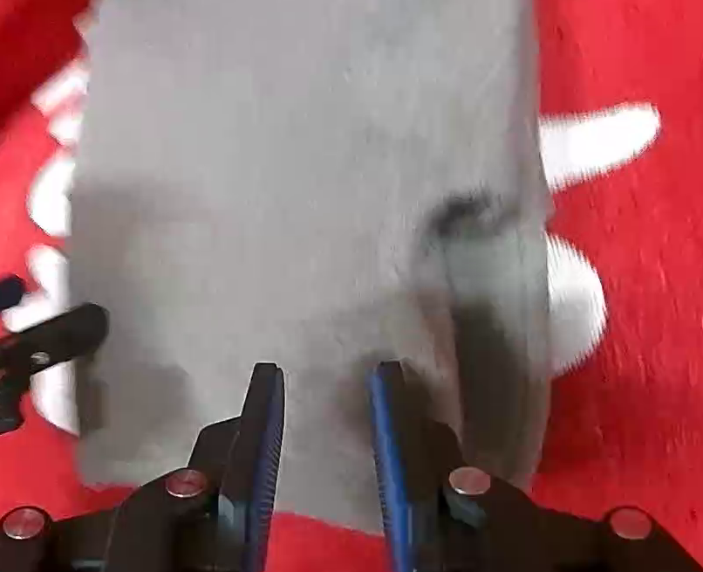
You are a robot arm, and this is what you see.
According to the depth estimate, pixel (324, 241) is 193 mm from the camera.
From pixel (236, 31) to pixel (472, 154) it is 137 mm.
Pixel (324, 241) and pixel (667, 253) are 124 mm apart.
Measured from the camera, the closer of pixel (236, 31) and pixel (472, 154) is pixel (472, 154).
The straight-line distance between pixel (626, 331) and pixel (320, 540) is 151 mm.
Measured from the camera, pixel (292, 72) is 213 mm away.
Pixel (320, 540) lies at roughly 217 mm from the camera.
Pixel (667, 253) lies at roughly 164 mm from the camera.
